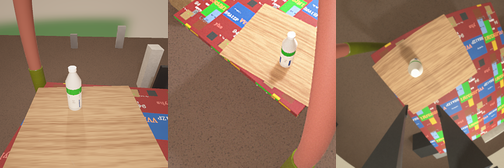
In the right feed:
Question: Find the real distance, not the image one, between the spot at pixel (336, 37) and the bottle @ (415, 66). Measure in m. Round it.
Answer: ~1.80 metres

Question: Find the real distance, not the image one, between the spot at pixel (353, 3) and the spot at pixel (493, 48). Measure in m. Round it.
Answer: ~1.94 metres

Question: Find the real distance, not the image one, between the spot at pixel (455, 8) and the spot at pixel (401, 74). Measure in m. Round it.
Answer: ~1.39 metres

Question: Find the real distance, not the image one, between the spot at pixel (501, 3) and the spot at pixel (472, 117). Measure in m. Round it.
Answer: ~2.11 metres

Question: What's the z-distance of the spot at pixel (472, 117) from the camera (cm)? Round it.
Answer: ~72 centimetres

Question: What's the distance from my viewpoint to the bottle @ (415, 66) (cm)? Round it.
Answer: ~40 centimetres

